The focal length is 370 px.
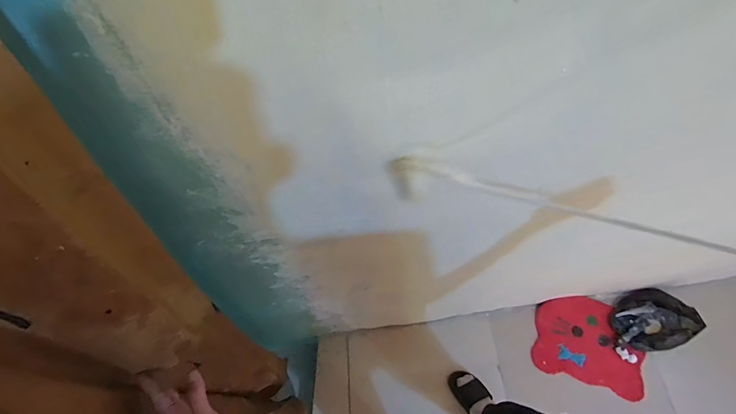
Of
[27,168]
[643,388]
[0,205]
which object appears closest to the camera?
[0,205]

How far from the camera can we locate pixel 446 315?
1.516 meters

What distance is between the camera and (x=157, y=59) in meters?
0.331

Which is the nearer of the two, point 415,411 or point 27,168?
point 27,168

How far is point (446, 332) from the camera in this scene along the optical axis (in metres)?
1.493

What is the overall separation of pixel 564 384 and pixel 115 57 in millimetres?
1673

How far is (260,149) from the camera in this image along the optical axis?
456 millimetres

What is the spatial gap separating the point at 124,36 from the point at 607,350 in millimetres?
1768

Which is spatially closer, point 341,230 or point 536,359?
point 341,230

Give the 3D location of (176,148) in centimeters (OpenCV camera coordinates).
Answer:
(-22.2, -6.7, 42.9)

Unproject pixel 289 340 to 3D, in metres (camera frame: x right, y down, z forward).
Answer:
(-0.344, 0.585, 1.619)

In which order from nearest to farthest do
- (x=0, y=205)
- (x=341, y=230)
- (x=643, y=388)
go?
1. (x=0, y=205)
2. (x=341, y=230)
3. (x=643, y=388)

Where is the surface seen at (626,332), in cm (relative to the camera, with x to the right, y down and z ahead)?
(103.1, 50.0, 147.8)

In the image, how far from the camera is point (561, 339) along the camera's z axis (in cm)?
149.0

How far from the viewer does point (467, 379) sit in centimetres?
142.1

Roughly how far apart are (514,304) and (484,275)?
16.5 cm

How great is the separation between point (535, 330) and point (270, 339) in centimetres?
110.6

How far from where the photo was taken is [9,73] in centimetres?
21.2

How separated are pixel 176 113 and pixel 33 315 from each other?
217mm

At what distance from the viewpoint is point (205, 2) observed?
294 mm

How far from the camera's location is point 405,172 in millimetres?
524

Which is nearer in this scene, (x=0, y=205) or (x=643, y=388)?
(x=0, y=205)

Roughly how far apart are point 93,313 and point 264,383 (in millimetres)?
867
